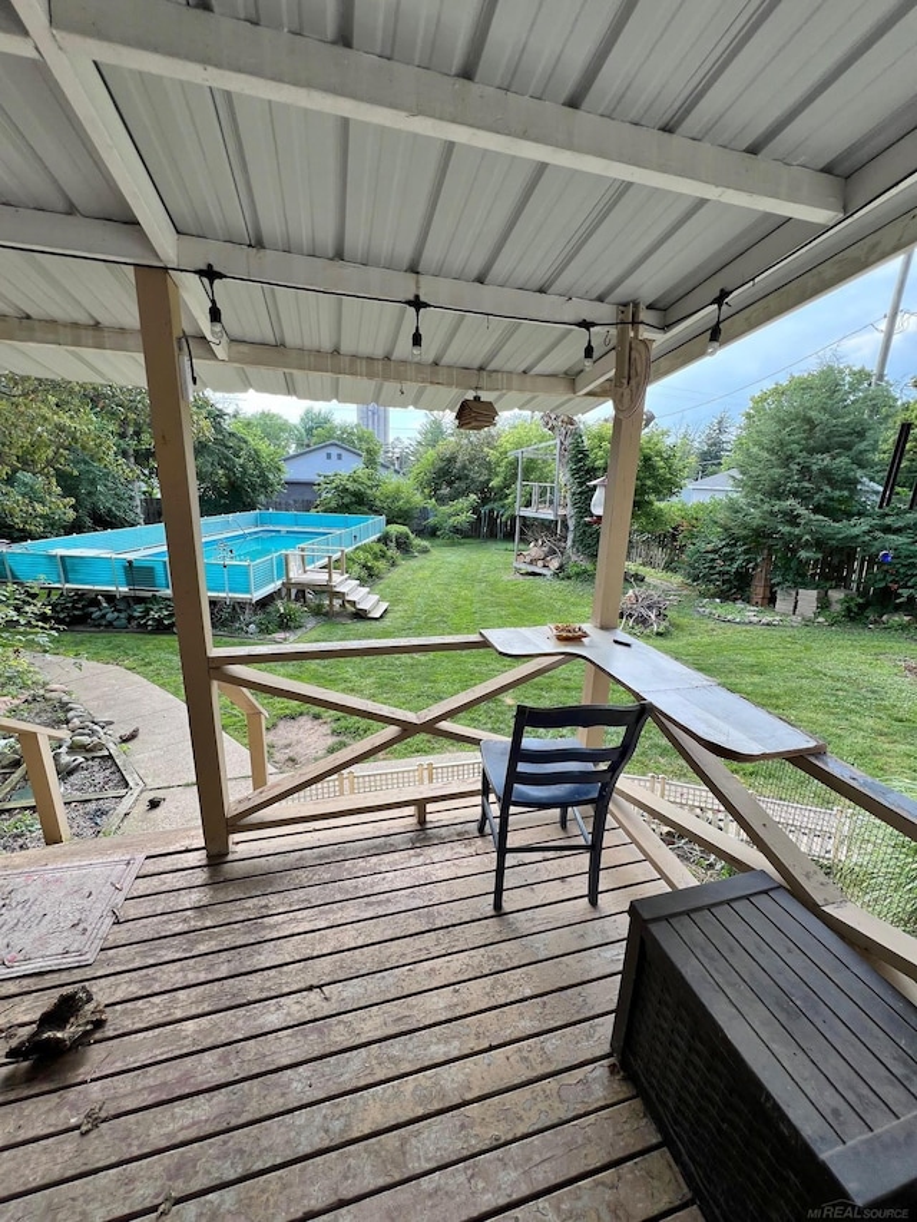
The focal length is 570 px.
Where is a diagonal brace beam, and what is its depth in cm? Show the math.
Location: (383, 737)
Endpoints: (231, 805), (569, 659)
Apparent size = √((569 - 231)² + (805 - 659)²) = 368 px
Physical size ≈ 195.8 cm
Distance = focal length · physical size / apparent size = 570 · 195.8 / 368 = 303.3 cm
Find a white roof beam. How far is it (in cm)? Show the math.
Location: (393, 284)
Endpoints: (178, 254), (659, 323)
Apparent size = √((659 - 178)² + (323 - 254)²) = 486 px
Physical size ≈ 218.6 cm
Distance = focal length · physical size / apparent size = 570 · 218.6 / 486 = 256.4 cm
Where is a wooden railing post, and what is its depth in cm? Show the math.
Location: (185, 537)
Endpoints: (155, 271), (219, 851)
Apparent size = √((219 - 155)² + (851 - 271)²) = 584 px
Physical size ≈ 262.6 cm
Distance = focal length · physical size / apparent size = 570 · 262.6 / 584 = 256.3 cm
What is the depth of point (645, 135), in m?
1.98
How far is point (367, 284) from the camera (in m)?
2.56
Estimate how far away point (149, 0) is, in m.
1.77
